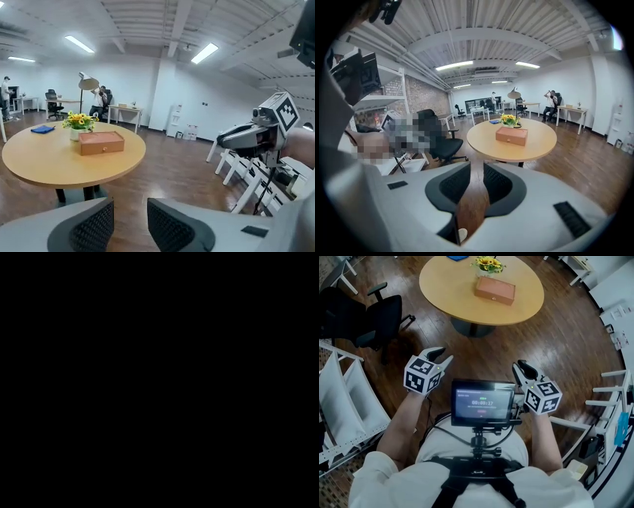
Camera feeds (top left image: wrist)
**Where along the depth axis is the box at 101,143, counting from the camera?**
approx. 0.50m

**How far into the scene is pixel 155,53, counting from the camera?**
approx. 3.51m

**From the camera, how far is pixel 107,228?**
approx. 0.06m

**How far does the box at 101,143 sit from pixel 175,226?**
approx. 0.53m

**Depth estimate for pixel 149,184, please.**
approx. 1.37m

**I'd like the distance from the camera to pixel 203,116.**
approx. 4.00m

**How far away does pixel 175,226 sit from the point where this was shot?**
approx. 0.06m

